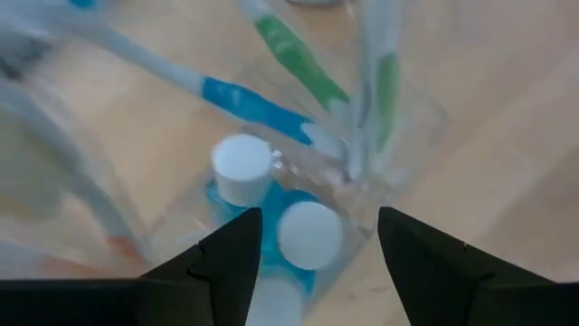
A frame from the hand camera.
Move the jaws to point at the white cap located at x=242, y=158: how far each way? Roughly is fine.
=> left: 29 mm / up: 21 mm
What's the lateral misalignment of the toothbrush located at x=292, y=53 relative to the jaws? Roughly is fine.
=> left: 10 mm
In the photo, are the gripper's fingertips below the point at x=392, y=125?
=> yes
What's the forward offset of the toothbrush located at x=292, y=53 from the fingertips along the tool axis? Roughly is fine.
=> 120 mm
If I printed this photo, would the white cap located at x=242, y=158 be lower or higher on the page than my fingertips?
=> higher
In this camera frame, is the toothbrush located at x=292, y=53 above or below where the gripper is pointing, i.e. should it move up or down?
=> up
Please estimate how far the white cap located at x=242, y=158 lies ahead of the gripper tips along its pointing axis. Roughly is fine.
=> 6 mm
